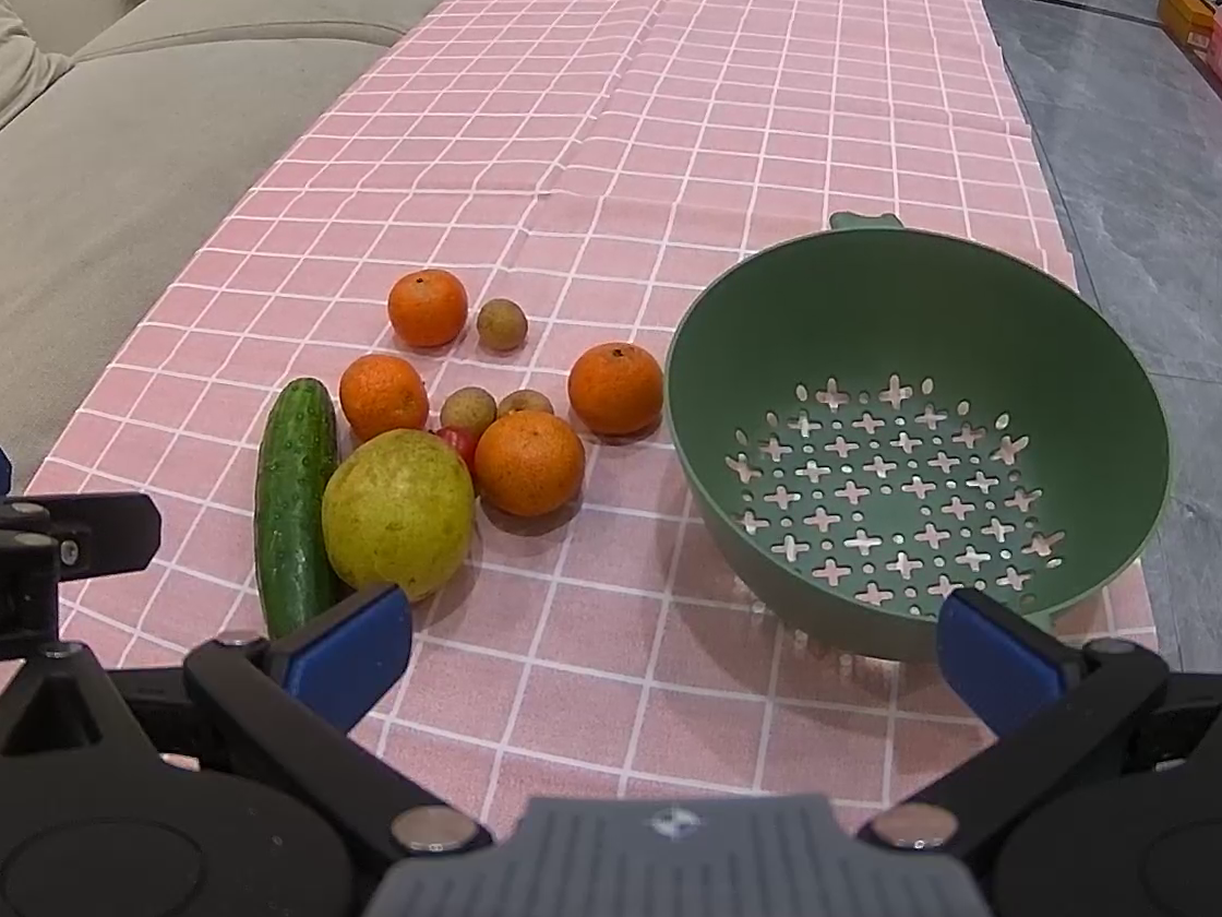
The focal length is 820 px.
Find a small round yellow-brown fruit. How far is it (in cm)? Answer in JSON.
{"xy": [499, 320], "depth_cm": 41.2}
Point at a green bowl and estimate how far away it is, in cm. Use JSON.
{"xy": [898, 414], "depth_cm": 38.2}
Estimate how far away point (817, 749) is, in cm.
27.5
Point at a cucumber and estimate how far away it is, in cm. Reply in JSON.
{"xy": [298, 448], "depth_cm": 33.1}
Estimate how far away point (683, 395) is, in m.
0.306
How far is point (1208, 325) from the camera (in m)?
1.040
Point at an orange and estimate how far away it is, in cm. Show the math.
Position in the image: (528, 468)
Opposite edges: (529, 411), (529, 516)
Size in pixels = 516 - 411 = 105 px
True size ≈ 4.4 cm
Depth = focal length × true size / size in pixels = 820 × 4.4 / 105 = 34.4 cm
